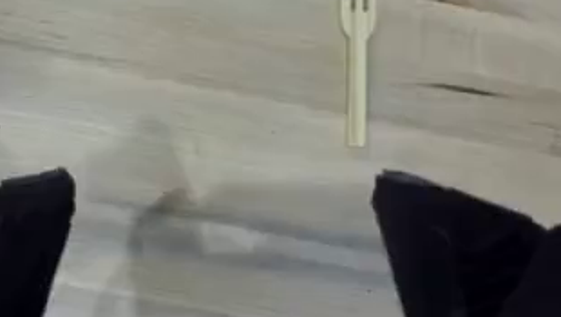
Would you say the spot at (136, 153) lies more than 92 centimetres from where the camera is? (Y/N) N.
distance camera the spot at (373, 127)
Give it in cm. That's 45.7 centimetres.
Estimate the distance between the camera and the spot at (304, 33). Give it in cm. That's 45.3 centimetres.
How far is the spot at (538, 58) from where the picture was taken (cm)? Somewhere near 47.9 centimetres.
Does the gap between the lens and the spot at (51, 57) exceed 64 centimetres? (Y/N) N.
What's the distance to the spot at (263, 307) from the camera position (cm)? About 43.9 centimetres from the camera.
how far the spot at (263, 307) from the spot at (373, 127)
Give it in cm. I'd say 14.1 centimetres.
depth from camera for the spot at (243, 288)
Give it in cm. About 43.7 centimetres from the camera.
